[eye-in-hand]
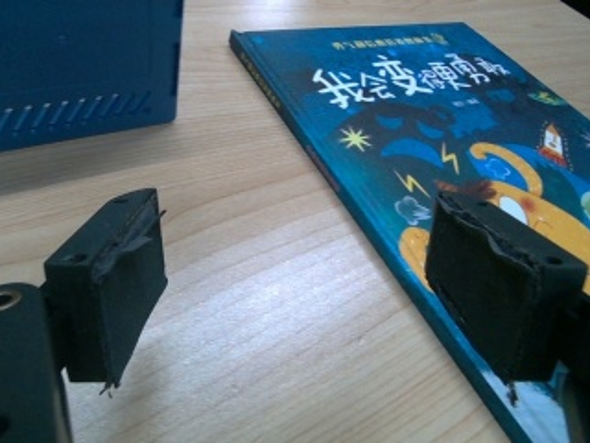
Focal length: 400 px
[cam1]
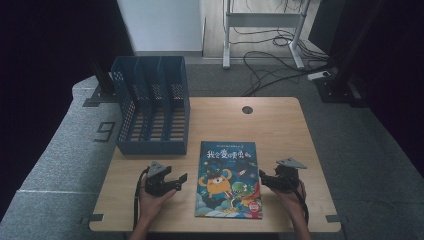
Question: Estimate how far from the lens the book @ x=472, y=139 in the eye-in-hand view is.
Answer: 22.5 cm.

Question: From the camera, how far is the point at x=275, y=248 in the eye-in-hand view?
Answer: 15.7 cm.

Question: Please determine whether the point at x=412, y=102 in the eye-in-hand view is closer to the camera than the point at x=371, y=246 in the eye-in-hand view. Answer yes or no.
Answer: No.

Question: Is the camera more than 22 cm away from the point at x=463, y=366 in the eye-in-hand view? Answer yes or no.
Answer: No.

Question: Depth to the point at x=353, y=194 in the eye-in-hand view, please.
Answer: 17.5 cm.

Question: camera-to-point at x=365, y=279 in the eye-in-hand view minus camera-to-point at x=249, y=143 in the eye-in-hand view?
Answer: -2.8 cm.

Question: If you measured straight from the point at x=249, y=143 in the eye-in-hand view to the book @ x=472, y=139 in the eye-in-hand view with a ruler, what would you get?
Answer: 12.5 cm.

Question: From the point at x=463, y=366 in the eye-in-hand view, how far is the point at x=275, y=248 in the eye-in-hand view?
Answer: 8.0 cm.

